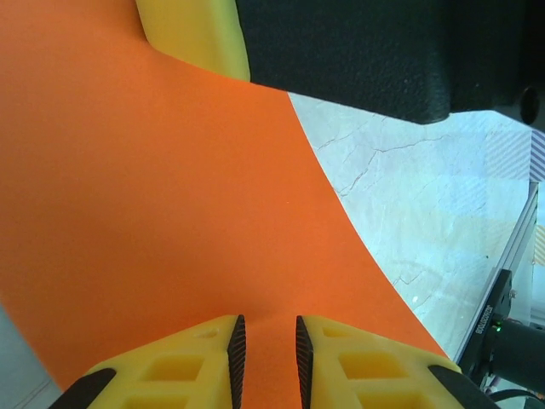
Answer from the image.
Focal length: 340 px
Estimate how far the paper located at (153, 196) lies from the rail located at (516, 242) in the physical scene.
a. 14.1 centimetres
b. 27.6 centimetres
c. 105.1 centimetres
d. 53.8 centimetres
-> d.
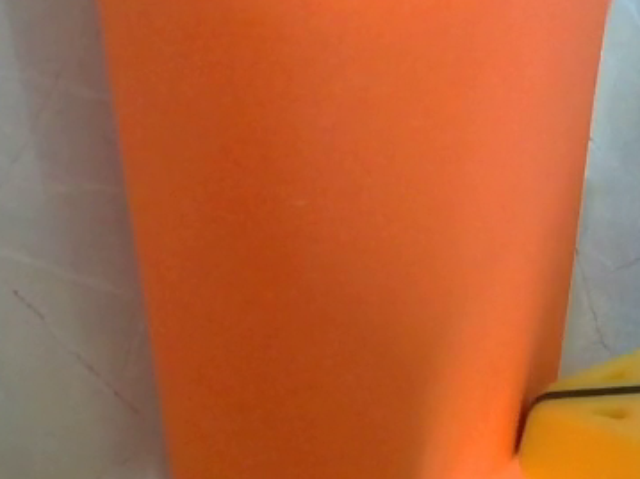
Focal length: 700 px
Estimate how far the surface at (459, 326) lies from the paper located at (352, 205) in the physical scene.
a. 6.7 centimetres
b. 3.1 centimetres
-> b.
